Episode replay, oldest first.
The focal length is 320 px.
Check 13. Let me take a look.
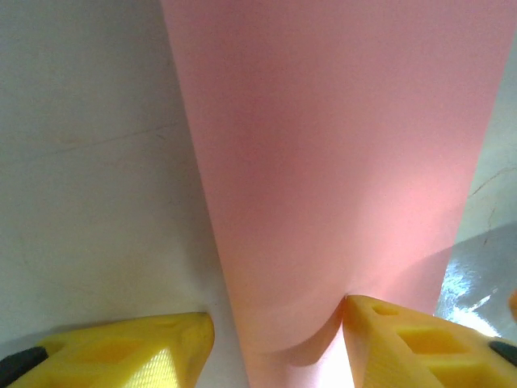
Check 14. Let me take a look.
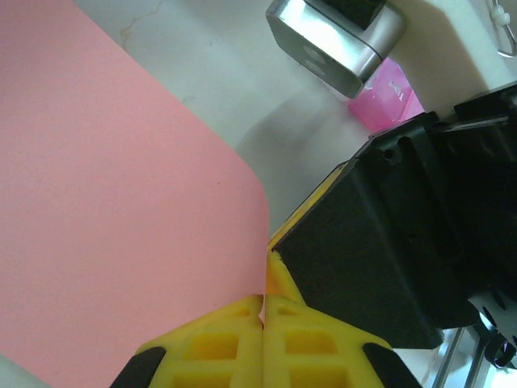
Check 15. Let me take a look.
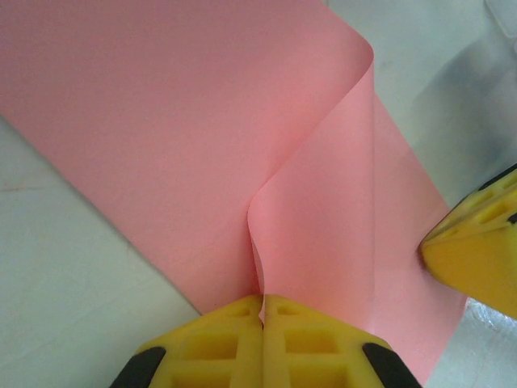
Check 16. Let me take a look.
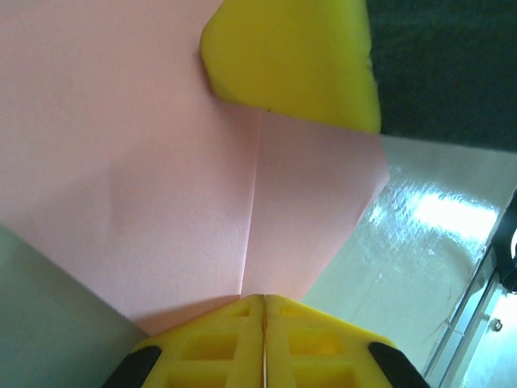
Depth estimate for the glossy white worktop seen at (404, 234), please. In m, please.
~0.143m
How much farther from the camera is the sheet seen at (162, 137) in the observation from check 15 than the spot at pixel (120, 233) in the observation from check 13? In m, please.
0.021m
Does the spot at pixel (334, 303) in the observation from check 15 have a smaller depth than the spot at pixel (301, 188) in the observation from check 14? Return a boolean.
true
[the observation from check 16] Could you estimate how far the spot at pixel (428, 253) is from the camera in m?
~0.162m
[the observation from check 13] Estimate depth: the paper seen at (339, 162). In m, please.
~0.080m
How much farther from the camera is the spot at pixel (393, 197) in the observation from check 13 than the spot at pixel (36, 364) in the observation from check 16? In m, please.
0.033m
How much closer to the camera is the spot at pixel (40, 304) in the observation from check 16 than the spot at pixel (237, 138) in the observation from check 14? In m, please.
0.106m
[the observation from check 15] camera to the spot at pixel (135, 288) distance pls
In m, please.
~0.083m
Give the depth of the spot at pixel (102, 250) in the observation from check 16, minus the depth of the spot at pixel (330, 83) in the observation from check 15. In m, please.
-0.046m
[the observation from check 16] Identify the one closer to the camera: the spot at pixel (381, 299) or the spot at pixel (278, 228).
the spot at pixel (278, 228)
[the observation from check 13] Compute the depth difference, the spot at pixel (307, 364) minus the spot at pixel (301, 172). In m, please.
~0.045m
